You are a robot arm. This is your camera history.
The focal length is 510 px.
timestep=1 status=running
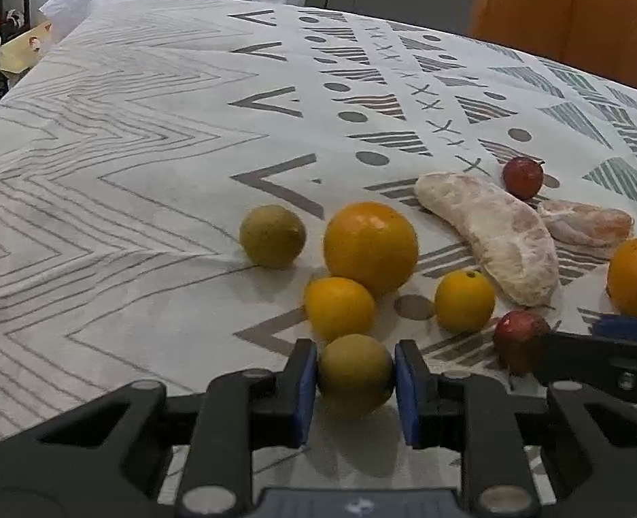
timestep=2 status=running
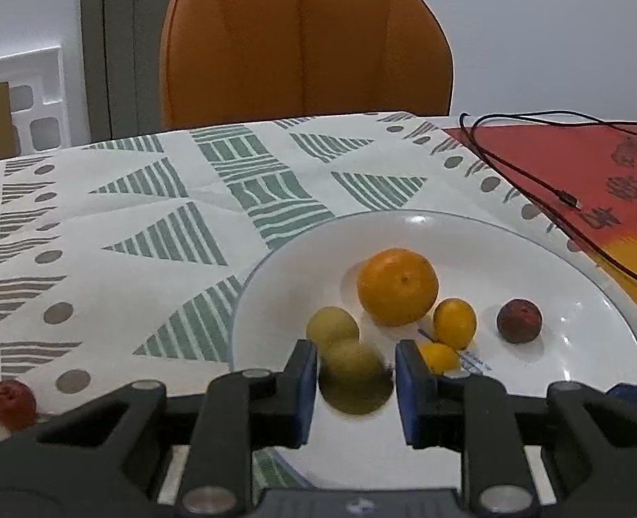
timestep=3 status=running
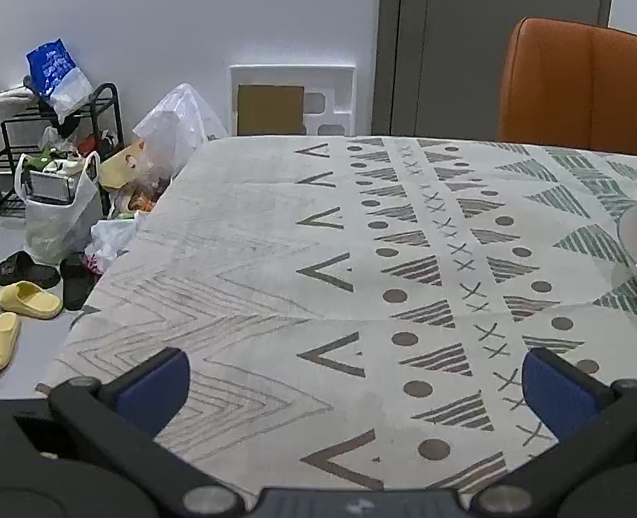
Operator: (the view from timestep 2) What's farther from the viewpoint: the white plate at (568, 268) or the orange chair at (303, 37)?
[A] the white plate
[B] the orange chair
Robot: [B] the orange chair
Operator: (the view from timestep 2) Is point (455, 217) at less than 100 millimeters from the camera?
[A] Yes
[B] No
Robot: [B] No
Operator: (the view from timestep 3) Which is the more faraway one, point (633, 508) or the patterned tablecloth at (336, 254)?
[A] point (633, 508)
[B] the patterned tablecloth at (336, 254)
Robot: [B] the patterned tablecloth at (336, 254)
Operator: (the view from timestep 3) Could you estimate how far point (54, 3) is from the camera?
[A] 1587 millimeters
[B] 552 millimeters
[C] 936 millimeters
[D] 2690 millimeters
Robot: [A] 1587 millimeters
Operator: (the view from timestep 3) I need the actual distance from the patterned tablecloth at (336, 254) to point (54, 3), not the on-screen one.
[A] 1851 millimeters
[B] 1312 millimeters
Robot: [A] 1851 millimeters
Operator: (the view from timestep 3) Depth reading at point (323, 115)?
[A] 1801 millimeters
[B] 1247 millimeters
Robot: [A] 1801 millimeters
